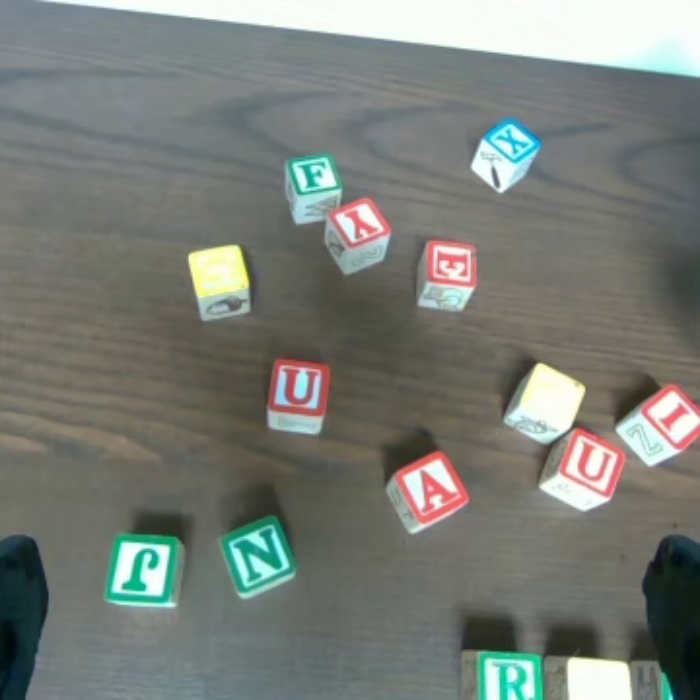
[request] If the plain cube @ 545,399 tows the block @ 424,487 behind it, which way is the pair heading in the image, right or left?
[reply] right
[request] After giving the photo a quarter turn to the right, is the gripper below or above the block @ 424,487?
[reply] above
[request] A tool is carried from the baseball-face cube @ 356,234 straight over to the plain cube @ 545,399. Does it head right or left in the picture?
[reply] right
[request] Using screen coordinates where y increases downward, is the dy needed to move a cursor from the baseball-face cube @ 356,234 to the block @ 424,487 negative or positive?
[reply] positive
